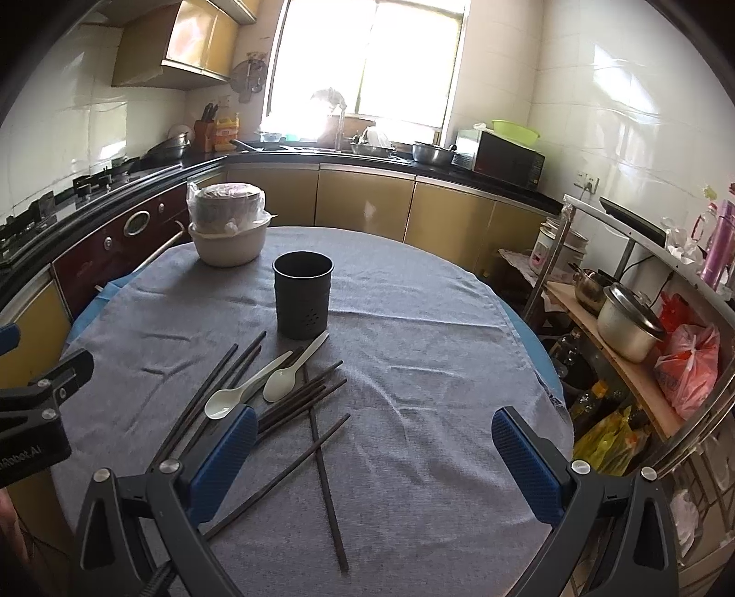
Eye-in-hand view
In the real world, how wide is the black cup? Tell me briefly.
Approximately 7.2 centimeters.
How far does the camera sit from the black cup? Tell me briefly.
Roughly 37.4 centimeters.
